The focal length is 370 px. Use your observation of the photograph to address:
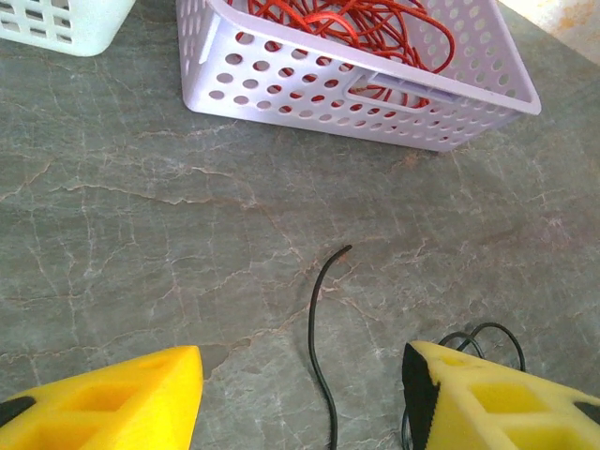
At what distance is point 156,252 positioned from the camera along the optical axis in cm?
18.5

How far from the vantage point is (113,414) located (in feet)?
0.202

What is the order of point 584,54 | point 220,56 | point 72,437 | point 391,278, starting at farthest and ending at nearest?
point 584,54, point 391,278, point 220,56, point 72,437

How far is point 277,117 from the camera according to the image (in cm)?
23.8

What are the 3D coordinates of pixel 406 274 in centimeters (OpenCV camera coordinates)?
(7.9, 3.4, 26.1)

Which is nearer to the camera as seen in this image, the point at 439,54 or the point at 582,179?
the point at 439,54

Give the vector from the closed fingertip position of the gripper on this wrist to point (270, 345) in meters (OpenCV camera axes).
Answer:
(-0.014, 0.029, 0.102)

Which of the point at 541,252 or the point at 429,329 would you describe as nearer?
the point at 429,329

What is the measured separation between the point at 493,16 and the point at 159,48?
264 mm

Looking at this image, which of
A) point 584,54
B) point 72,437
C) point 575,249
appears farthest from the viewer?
point 584,54

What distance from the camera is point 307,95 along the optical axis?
0.712ft

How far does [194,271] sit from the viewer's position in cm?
19.1

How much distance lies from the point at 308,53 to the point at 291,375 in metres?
0.165

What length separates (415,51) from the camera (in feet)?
1.163

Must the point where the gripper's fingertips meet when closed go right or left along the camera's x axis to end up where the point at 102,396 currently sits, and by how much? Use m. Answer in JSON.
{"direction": "left", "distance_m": 0.040}

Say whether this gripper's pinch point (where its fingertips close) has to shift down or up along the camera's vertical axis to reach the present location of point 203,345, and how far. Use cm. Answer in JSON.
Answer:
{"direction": "down", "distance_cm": 2.4}

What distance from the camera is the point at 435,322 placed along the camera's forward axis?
0.258 metres

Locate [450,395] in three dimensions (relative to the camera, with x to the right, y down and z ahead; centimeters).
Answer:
(2.8, 3.0, 6.5)

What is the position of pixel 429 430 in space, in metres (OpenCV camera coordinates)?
(0.028, 0.042, 0.075)

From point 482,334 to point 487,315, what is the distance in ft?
0.057

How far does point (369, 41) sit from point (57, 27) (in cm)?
25.4

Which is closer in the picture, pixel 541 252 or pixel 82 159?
pixel 82 159

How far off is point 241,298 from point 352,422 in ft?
0.303

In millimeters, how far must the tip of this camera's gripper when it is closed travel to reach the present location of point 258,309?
109

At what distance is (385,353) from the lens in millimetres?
229

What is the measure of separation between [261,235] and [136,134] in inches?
3.51

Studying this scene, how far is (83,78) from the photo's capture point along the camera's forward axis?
0.655ft
